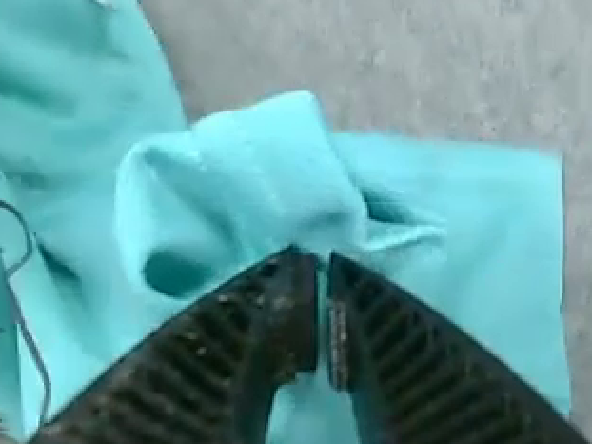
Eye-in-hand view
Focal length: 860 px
What's the distance from my viewpoint to the spot at (69, 25)? Reply in plain English.

The spot at (69, 25) lies at roughly 28.7 cm from the camera.

For this image, is the camera closer to the spot at (155, 8) or not, when compared with the spot at (440, 412)?

no

How much is the distance from the spot at (482, 40) to the spot at (425, 431)? Reply in plain English.

Between the spot at (482, 40) and the spot at (425, 431), the distance is 27.1 cm.

Relative to the camera, is the spot at (46, 206) farther off than the spot at (482, 40)?

no

